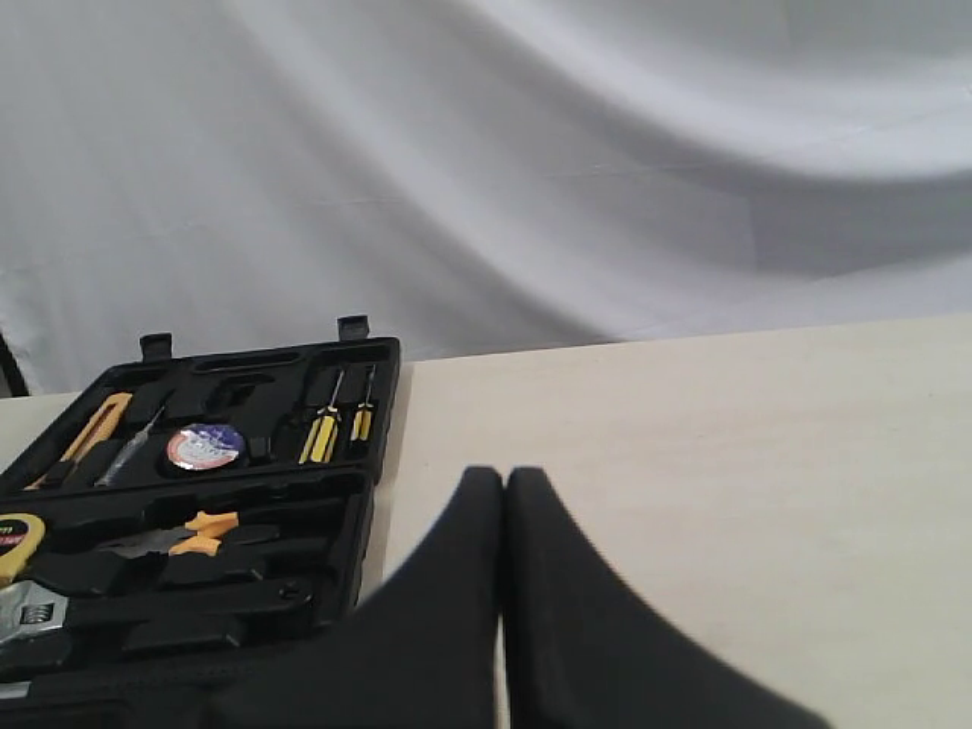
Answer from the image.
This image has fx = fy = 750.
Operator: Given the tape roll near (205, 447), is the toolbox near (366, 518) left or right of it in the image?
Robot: right
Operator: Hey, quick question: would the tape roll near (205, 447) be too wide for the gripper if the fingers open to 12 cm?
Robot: no
